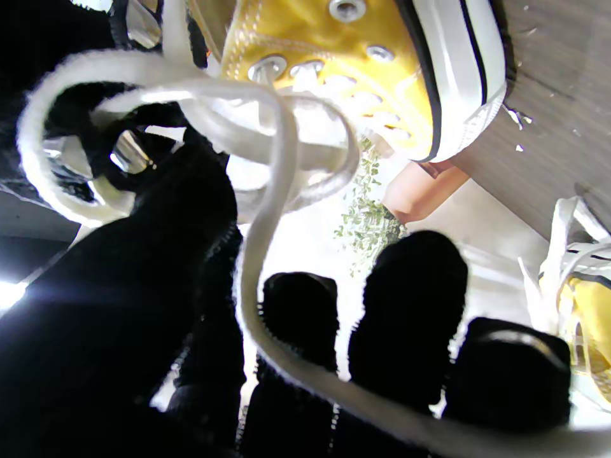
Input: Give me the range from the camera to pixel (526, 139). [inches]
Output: About 8 inches.
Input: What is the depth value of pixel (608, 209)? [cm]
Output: Somewhere near 18 centimetres.
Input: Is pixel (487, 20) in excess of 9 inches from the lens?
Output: No.
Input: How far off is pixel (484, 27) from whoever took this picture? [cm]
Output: 12 centimetres, roughly.
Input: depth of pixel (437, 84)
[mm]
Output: Approximately 119 millimetres.
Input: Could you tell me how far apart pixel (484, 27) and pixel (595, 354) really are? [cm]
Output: Just about 14 centimetres.
